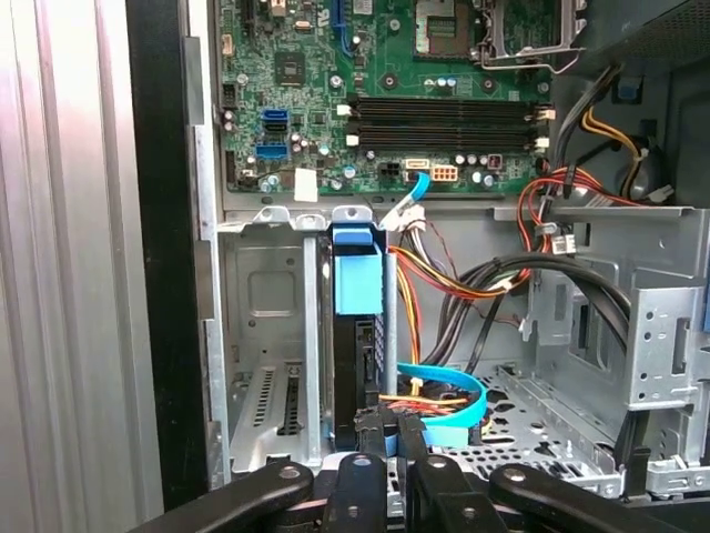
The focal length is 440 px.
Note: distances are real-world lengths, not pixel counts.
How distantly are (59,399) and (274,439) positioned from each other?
0.224m

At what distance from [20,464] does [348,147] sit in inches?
14.40

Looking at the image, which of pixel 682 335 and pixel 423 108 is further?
pixel 423 108

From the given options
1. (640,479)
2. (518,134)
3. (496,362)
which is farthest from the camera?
(496,362)

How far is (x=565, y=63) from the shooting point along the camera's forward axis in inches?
12.54

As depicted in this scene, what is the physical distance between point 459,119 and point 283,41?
0.465 feet

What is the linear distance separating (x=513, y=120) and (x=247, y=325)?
0.263m

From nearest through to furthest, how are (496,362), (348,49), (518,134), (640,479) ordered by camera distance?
(640,479) < (348,49) < (518,134) < (496,362)

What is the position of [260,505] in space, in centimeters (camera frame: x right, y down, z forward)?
(-2.0, 5.0, 9.4)

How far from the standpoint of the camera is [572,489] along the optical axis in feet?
0.312

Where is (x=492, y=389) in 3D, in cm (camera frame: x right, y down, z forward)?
(11.0, 9.4, 35.2)

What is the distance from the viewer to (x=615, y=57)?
31.0cm

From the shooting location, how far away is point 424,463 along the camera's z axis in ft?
0.377

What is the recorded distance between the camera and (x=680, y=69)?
35.3 centimetres

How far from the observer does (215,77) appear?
314 millimetres

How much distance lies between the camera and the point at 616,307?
10.11 inches

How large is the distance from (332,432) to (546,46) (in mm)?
319

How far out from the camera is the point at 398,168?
327 mm

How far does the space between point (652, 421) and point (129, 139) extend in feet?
1.295

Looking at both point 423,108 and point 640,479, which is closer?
point 640,479

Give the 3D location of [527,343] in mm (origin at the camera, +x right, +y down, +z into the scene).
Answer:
(151, 63, 383)

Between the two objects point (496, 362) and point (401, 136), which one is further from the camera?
point (496, 362)

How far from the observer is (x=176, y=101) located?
16.3 centimetres
